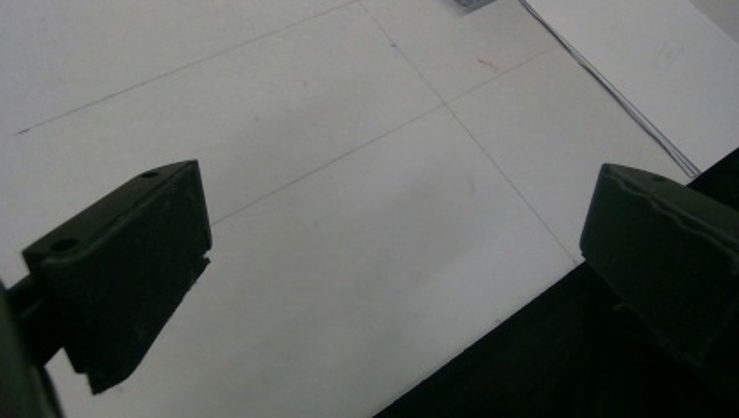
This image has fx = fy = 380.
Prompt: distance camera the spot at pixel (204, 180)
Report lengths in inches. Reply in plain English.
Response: In this image, the depth of the spot at pixel (204, 180) is roughly 7.1 inches.

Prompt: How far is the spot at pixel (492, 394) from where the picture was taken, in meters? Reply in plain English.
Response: The camera sees the spot at pixel (492, 394) at a depth of 0.154 meters.

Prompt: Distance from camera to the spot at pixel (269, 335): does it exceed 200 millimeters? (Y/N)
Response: N.

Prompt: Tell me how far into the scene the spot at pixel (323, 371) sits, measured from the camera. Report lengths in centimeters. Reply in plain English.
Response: The spot at pixel (323, 371) appears at a camera distance of 15.2 centimeters.

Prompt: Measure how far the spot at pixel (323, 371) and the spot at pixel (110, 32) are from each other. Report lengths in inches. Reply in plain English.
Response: distance from the spot at pixel (323, 371) to the spot at pixel (110, 32) is roughly 8.6 inches

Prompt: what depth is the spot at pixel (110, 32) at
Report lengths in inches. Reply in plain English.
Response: The range from the camera to the spot at pixel (110, 32) is 8.4 inches.

